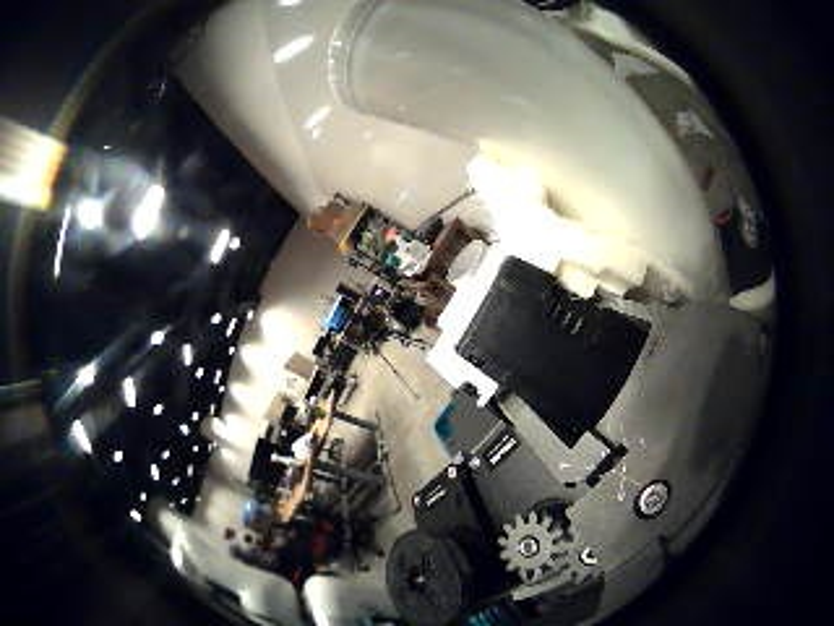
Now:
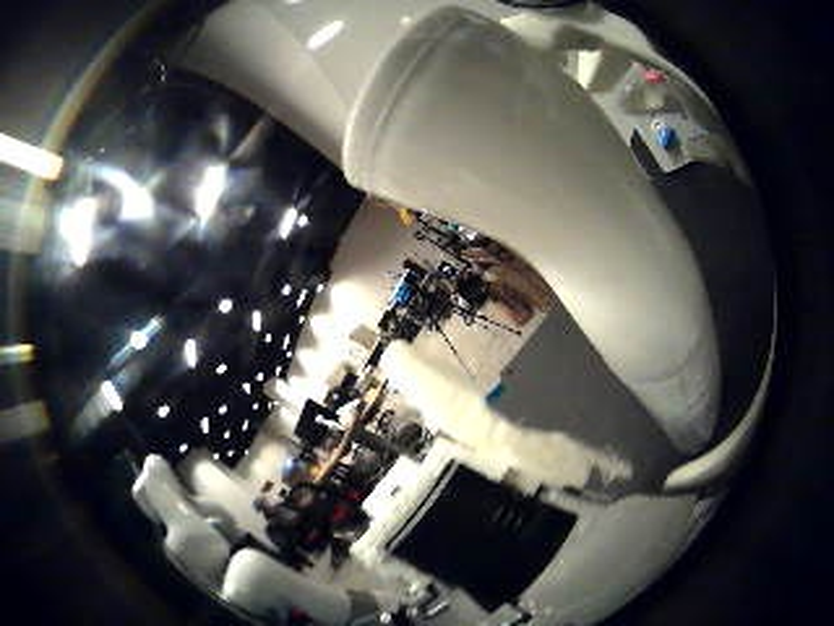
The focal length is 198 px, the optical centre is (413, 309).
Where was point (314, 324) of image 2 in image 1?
[245, 355]
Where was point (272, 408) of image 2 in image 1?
[212, 449]
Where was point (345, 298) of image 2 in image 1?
[277, 326]
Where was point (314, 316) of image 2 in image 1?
[244, 347]
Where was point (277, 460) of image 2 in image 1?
[233, 505]
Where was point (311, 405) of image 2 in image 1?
[263, 443]
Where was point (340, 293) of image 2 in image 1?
[271, 320]
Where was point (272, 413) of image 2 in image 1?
[212, 455]
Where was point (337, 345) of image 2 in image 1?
[273, 376]
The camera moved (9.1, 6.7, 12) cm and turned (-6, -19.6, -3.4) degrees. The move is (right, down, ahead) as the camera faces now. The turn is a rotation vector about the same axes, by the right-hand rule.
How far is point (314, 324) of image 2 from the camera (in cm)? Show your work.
In image 1: (245, 355)
Lens distortion: too large to triangulate
Estimated depth ~ 693.5 cm
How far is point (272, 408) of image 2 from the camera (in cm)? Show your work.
In image 1: (212, 449)
Lens distortion: too large to triangulate
Estimated depth ~ 615.7 cm
